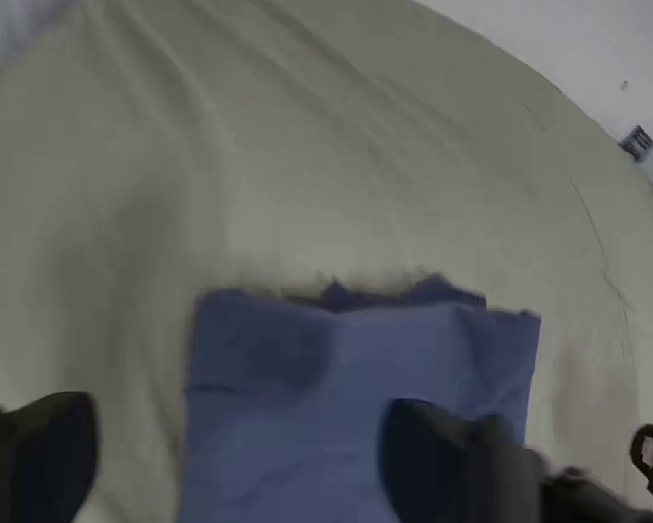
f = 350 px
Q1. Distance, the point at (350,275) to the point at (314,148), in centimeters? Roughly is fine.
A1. It comes to 12 centimeters.

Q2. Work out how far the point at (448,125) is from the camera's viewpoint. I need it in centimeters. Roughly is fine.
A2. 41 centimeters.

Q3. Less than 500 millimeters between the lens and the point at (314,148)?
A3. yes

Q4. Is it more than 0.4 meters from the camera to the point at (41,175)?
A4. no

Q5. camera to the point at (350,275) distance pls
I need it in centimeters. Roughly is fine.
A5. It's about 25 centimeters away.

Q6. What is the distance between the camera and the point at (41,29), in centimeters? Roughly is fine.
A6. Depth: 33 centimeters.

